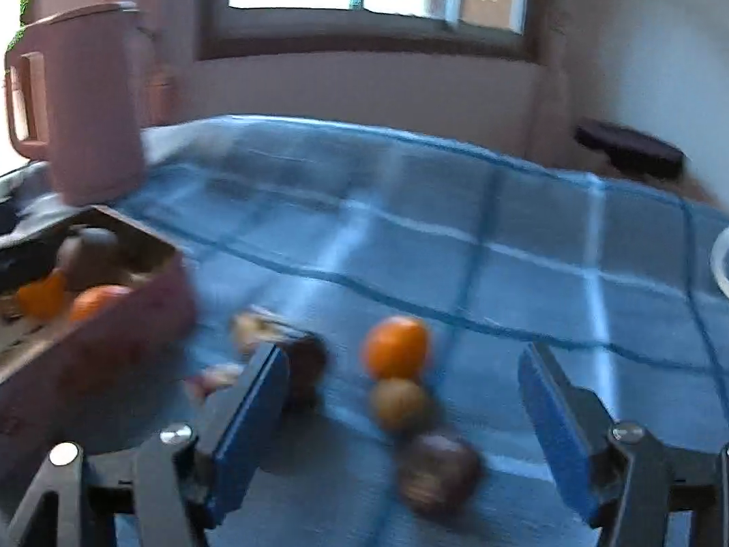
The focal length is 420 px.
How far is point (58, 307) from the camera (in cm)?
22.2
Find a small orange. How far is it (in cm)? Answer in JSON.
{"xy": [395, 348], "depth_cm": 20.7}
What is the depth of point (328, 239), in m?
0.346
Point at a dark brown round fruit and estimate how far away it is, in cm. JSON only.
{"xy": [440, 472], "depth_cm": 14.8}
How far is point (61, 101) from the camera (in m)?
0.329
